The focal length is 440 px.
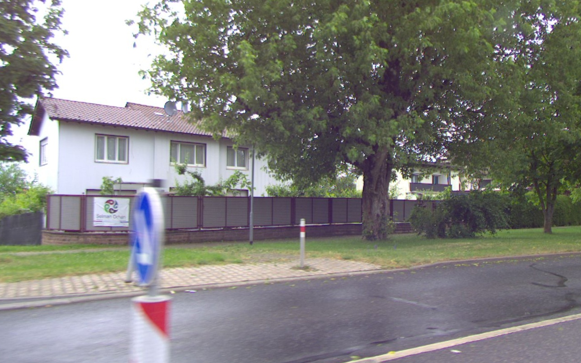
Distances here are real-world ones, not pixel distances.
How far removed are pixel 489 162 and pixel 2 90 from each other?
1927 centimetres

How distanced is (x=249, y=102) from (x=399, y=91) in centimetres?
501

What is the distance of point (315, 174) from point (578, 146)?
573 inches

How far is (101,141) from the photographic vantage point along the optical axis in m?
26.4

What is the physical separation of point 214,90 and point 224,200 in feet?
23.2

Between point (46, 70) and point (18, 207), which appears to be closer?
point (46, 70)

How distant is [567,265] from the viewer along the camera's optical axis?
911cm

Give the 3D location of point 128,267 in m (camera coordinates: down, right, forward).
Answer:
(1.28, -2.51, 6.93)

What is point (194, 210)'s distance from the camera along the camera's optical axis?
1768 centimetres

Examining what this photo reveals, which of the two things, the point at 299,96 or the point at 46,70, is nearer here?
the point at 46,70

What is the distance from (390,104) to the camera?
518 inches

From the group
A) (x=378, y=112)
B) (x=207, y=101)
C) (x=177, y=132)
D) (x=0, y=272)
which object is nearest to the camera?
(x=0, y=272)

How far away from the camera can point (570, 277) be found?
770 cm

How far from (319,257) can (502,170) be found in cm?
1529

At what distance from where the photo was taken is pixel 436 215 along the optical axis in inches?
770

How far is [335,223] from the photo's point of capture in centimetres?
2208

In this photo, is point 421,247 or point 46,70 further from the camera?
point 421,247

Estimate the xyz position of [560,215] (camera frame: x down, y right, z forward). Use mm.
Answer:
(2714, 22620, 36523)

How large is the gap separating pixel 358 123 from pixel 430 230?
7856mm

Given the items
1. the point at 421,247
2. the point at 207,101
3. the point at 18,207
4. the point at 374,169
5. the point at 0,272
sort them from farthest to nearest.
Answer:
the point at 18,207, the point at 374,169, the point at 207,101, the point at 421,247, the point at 0,272

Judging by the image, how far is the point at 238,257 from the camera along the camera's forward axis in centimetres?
911

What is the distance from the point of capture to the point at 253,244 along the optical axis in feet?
46.7

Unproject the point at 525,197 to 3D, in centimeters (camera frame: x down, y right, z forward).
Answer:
(96, 1433, 2669)
